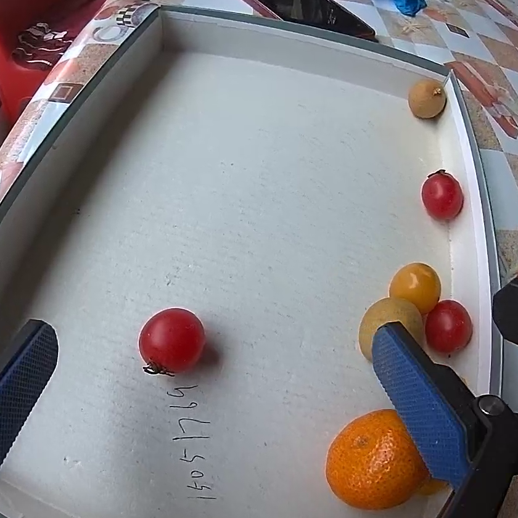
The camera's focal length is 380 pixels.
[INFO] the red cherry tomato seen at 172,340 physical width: 2.4 cm
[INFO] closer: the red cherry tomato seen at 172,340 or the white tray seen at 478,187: the red cherry tomato
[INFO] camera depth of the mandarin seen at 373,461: 9.3 cm
